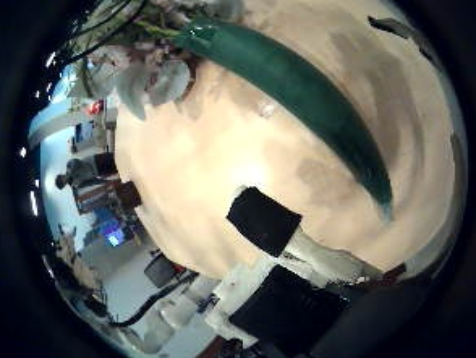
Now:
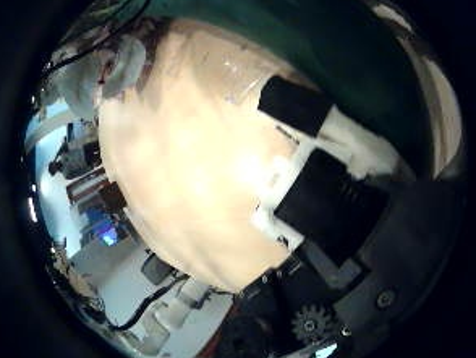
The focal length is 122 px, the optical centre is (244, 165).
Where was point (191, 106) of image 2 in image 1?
[230, 119]
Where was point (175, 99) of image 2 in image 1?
[217, 114]
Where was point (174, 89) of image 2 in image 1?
[215, 107]
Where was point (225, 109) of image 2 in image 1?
[255, 123]
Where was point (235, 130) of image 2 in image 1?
[260, 136]
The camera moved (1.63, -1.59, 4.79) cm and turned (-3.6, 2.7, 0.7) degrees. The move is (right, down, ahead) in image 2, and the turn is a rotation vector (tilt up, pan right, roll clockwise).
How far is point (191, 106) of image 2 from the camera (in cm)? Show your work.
Same point in image 1: (230, 119)
Lens distortion: too large to triangulate
Estimated depth ≈ 7.9 cm
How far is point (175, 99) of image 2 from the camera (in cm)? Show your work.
Same point in image 1: (217, 114)
Lens distortion: too large to triangulate
Estimated depth ≈ 8.3 cm
